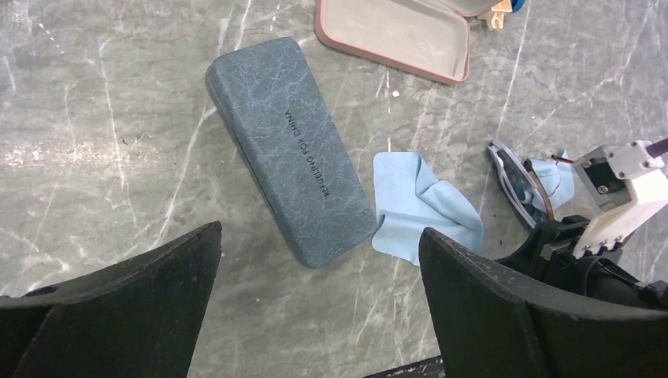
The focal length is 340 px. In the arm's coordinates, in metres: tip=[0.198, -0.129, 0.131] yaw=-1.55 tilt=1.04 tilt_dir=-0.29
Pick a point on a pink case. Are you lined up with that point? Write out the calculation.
Pink case: at (409, 35)
Where the gripper would land if it went straight down: (251, 223)
Offset right in the picture ≈ 0.145 m
Offset up in the picture ≈ 0.181 m
Picture right, in the arm's axes = (cos(yaw), sin(yaw)) = (cos(-1.55), sin(-1.55)) = (0.021, -1.000)
Picture up, in the arm's axes = (-sin(yaw), cos(yaw)) = (1.000, 0.021)
Move = offset right × picture right + offset up × picture up = 0.145 × (0.021, -1.000) + 0.181 × (1.000, 0.021) = (0.184, -0.141) m
Target = tip + move = (0.198, -0.129) + (0.184, -0.141) = (0.382, -0.270) m
Distance to move = √(0.184² + (-0.141)²) = 0.232 m
Lined up (within 0.02 m)? 0.232 ≥ 0.02, so no
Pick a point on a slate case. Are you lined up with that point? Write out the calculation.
Slate case: at (261, 82)
Where the gripper would land if it went straight down: (251, 223)
Offset right in the picture ≈ -0.005 m, after correcting for the viewing angle (in raw pixels, the point is right of the landing spot)
Offset up in the picture ≈ 0.096 m
Picture right, in the arm's axes = (cos(yaw), sin(yaw)) = (cos(-1.55), sin(-1.55)) = (0.021, -1.000)
Picture up, in the arm's axes = (-sin(yaw), cos(yaw)) = (1.000, 0.021)
Move = offset right × picture right + offset up × picture up = -0.005 × (0.021, -1.000) + 0.096 × (1.000, 0.021) = (0.096, 0.007) m
Target = tip + move = (0.198, -0.129) + (0.096, 0.007) = (0.294, -0.122) m
Distance to move = √(0.096² + 0.007²) = 0.096 m
Lined up (within 0.02 m)? 0.096 ≥ 0.02, so no
